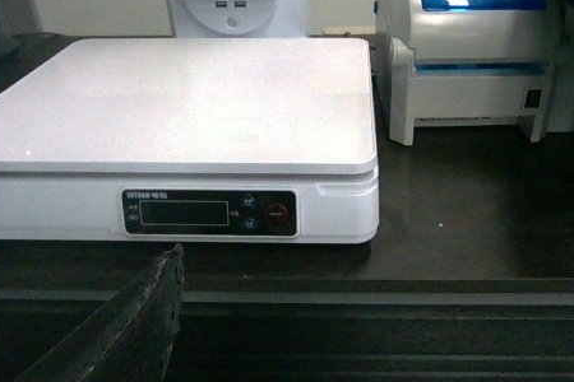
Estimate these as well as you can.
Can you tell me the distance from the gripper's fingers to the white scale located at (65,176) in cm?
~35.6 centimetres
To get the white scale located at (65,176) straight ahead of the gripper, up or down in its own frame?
down
